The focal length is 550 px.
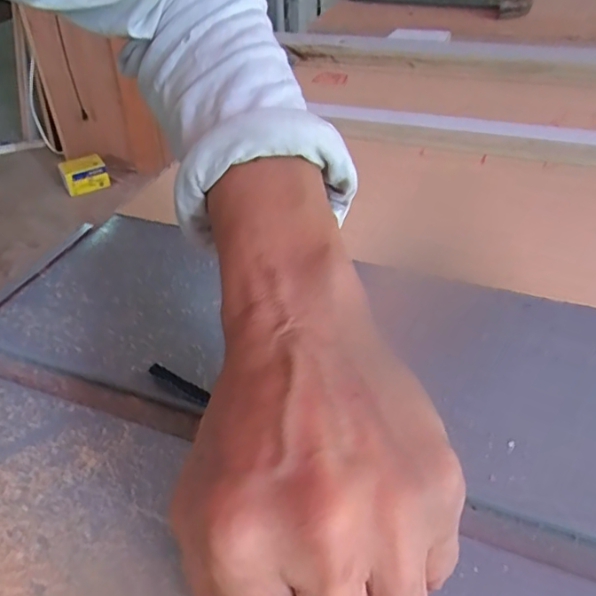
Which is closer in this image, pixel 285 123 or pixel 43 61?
pixel 285 123

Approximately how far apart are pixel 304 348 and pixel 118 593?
13.3cm

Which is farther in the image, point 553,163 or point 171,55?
point 553,163

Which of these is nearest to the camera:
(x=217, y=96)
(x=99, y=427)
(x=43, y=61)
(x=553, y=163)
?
(x=217, y=96)

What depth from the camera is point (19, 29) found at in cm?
192.2

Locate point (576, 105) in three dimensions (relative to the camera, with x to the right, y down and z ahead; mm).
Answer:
(276, -191, 549)

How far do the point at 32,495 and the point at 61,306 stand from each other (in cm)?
14.1

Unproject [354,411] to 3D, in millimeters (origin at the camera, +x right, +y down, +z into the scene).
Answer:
(17, 35, 167)

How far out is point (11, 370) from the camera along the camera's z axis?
0.332 meters

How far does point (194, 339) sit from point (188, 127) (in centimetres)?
12.9

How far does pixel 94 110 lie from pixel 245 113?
194.2cm

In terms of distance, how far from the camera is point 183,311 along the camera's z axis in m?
0.350

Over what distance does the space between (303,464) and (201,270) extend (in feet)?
0.828

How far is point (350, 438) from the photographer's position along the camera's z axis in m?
0.160

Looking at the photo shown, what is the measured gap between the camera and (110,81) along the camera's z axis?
191.2 cm

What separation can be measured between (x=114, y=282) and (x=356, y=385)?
0.825ft

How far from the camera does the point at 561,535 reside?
0.787ft

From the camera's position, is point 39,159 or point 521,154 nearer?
point 521,154

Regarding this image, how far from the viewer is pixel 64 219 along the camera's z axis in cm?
188.4

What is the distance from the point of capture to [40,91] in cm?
199.4

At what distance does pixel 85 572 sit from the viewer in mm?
227

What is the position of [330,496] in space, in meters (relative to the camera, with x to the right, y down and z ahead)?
(0.008, 0.051, 0.143)

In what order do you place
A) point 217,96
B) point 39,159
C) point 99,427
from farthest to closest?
point 39,159 → point 99,427 → point 217,96
